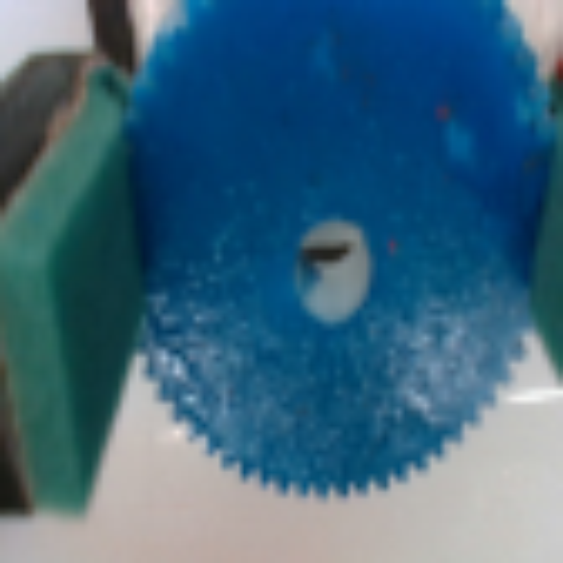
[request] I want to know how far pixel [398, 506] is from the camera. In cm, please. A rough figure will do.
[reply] 37 cm
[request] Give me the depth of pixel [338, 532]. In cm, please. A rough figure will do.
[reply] 38 cm
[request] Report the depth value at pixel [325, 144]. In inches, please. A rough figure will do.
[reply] 4 in
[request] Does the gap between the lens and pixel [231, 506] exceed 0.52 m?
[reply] no
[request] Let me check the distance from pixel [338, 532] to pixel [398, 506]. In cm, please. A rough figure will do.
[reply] 5 cm
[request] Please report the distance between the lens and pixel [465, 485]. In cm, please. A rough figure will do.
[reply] 37 cm
